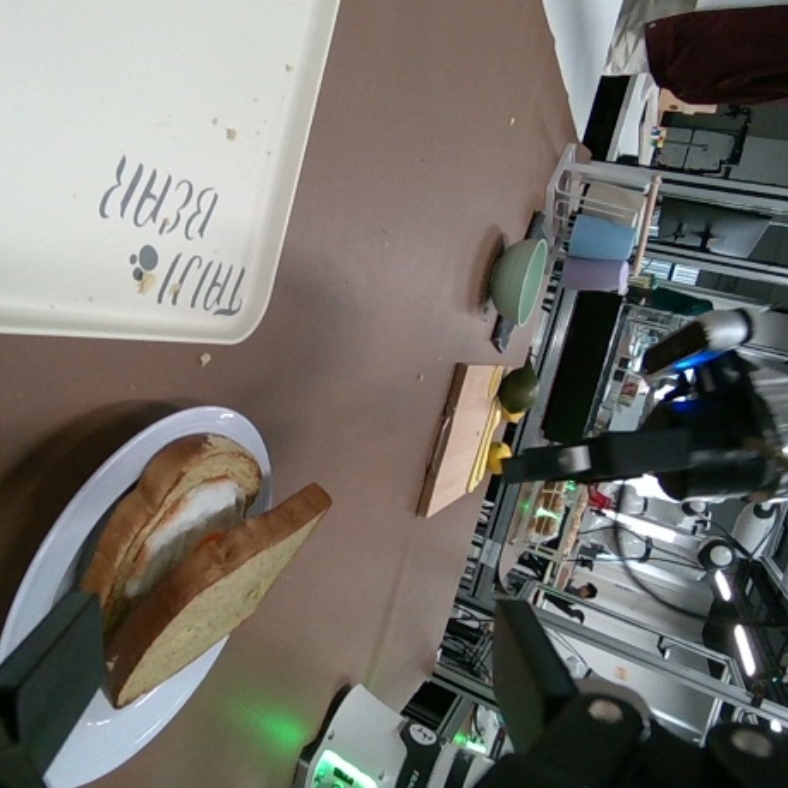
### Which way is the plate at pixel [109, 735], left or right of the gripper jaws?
Left.

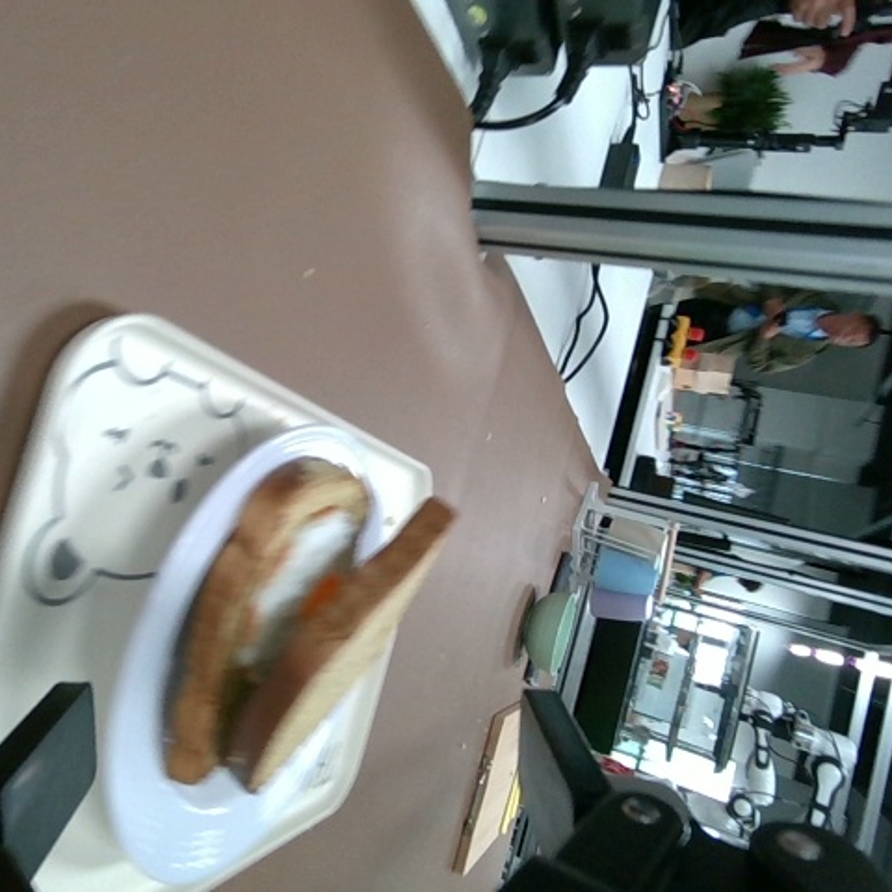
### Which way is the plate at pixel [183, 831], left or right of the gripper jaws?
Left.

